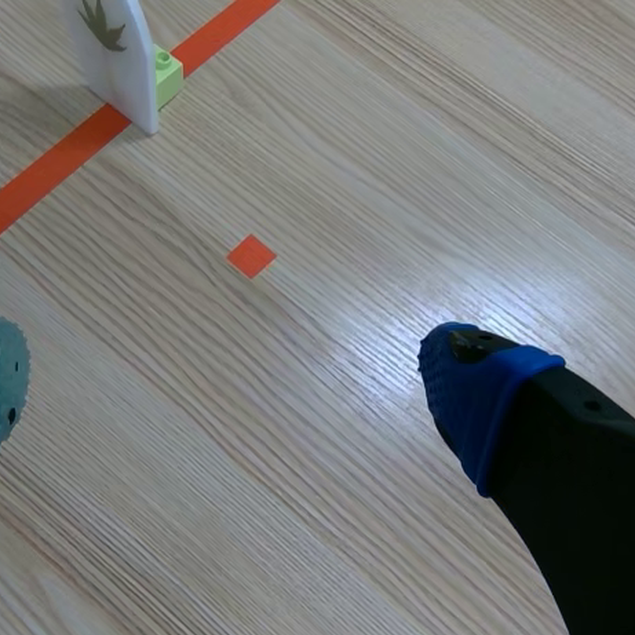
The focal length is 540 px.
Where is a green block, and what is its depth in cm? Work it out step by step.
Pixel: (165, 72)
Opposite edges: (167, 51), (170, 101)
Apparent size = √((170 - 167)² + (101 - 51)²) = 50 px
Real size ≈ 2.7 cm
Depth = focal length · real size / apparent size = 540 · 2.7 / 50 = 29.2 cm
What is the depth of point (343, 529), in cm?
26.2
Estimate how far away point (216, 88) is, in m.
0.328
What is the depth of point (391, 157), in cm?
32.8
